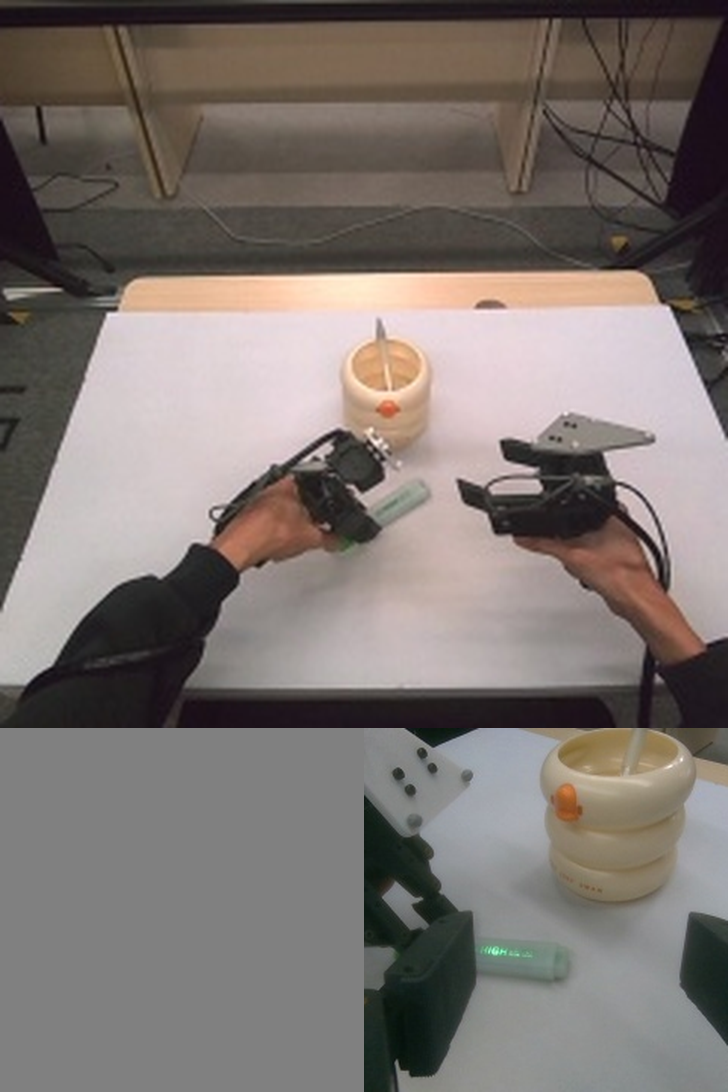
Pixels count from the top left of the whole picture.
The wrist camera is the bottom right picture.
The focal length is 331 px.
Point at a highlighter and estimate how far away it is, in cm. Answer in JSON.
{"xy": [522, 956], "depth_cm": 21.6}
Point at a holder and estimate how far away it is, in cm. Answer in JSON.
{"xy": [618, 812], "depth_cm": 19.5}
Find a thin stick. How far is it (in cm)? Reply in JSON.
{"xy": [633, 748], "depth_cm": 22.8}
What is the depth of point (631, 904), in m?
0.257
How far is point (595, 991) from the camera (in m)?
0.209
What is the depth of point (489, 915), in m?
0.262
